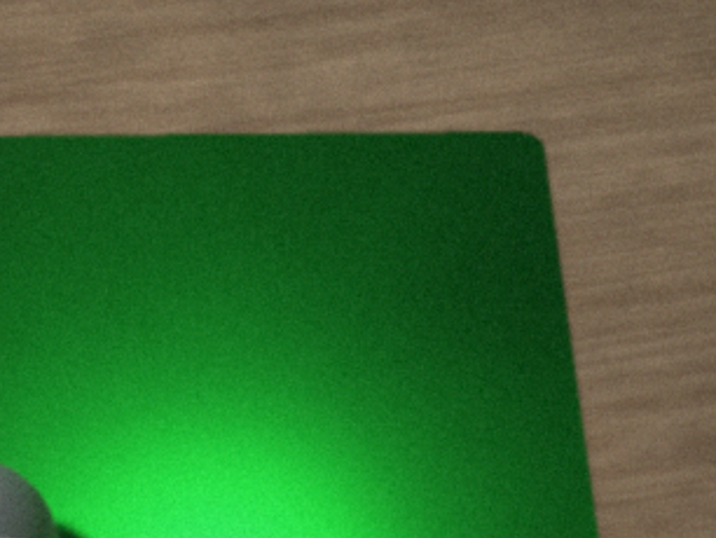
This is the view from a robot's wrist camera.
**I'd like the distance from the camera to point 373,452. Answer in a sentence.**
Point 373,452 appears at a camera distance of 8.3 in.

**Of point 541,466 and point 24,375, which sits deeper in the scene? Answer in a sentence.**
Looking at point 541,466 and point 24,375, the one further back is point 24,375.

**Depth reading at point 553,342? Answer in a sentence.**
Point 553,342 has a depth from the camera of 9.2 in.

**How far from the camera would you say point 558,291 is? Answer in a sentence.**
The depth of point 558,291 is 9.8 in.

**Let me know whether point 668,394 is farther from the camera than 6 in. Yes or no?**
Yes

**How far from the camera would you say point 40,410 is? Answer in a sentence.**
Point 40,410 lies at roughly 9.0 in from the camera.

